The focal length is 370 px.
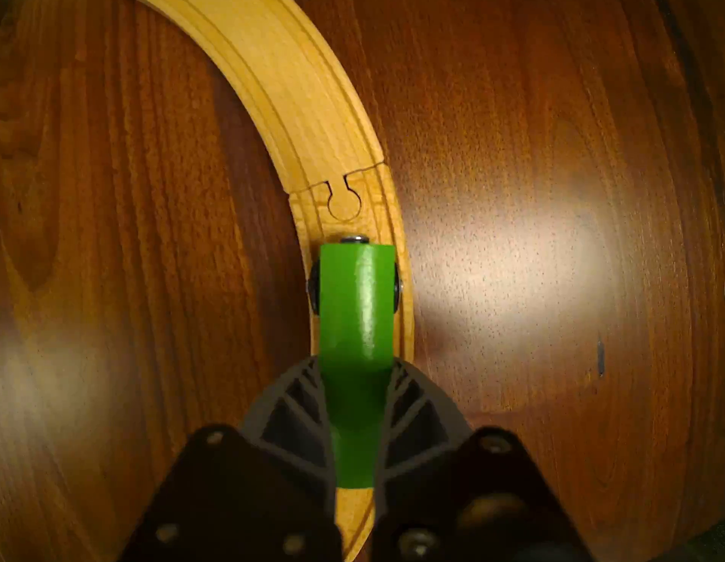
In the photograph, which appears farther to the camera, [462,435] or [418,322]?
[418,322]

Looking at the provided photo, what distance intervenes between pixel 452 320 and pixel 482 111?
8.7 centimetres

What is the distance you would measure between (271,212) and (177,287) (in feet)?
0.172

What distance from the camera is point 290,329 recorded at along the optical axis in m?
0.154

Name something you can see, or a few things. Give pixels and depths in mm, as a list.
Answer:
- green train [354,308]: 116 mm

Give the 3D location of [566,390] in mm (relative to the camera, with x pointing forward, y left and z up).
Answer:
(156, -89, -48)

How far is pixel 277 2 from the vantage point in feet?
0.432

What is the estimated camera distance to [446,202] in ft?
0.489

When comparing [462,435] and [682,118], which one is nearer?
[462,435]

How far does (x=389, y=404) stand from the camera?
9.8 centimetres

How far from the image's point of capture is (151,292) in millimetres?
154

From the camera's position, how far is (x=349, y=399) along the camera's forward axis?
0.117 metres

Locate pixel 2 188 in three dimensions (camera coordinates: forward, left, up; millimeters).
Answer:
(150, 179, 45)

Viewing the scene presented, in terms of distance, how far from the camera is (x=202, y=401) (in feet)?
0.518

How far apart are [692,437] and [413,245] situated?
17.4 cm

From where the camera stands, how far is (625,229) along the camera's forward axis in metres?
0.149

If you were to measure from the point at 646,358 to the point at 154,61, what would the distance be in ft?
0.844

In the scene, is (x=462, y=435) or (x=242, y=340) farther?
(x=242, y=340)
